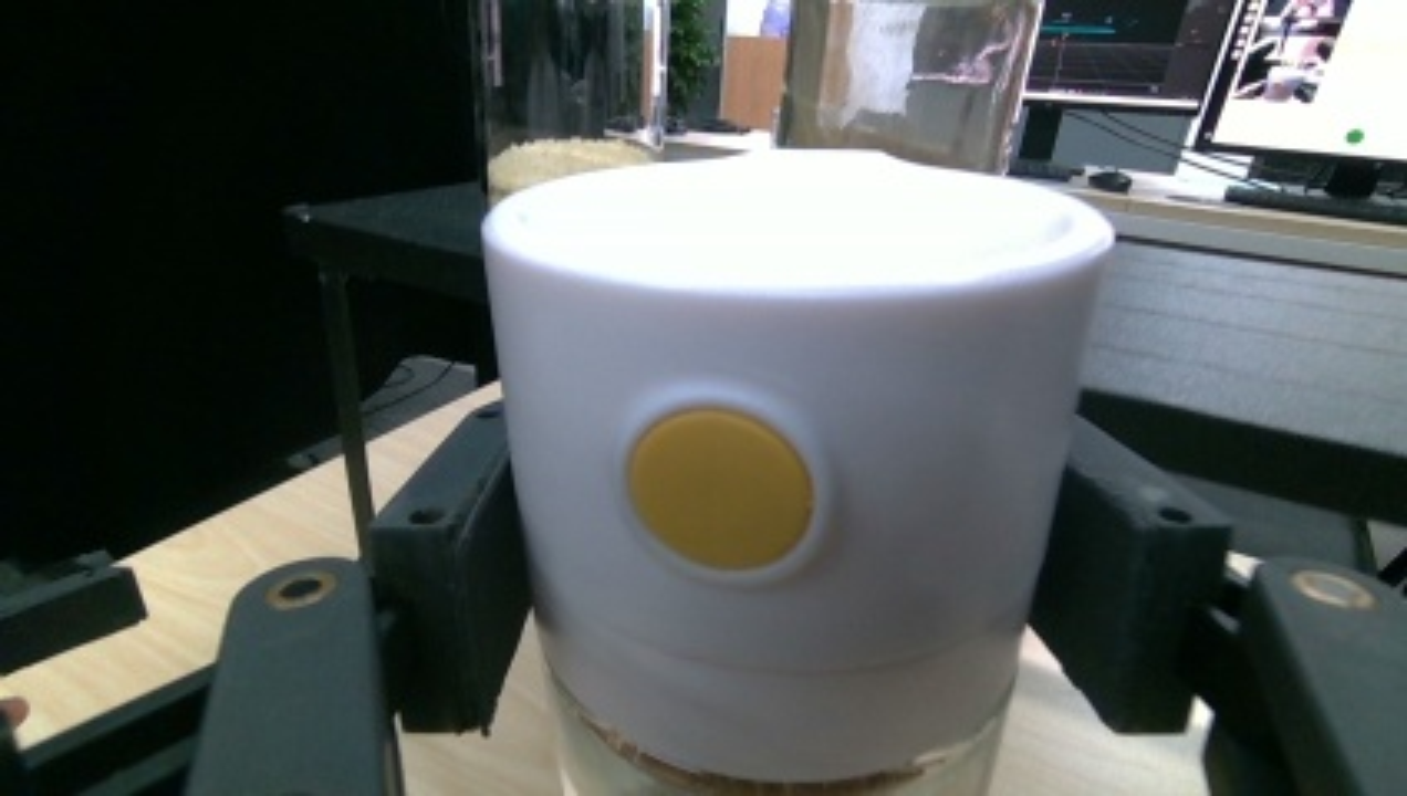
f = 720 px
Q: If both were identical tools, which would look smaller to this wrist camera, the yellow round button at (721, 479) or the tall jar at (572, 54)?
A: The tall jar.
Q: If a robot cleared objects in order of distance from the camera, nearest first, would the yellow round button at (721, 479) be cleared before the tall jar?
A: Yes.
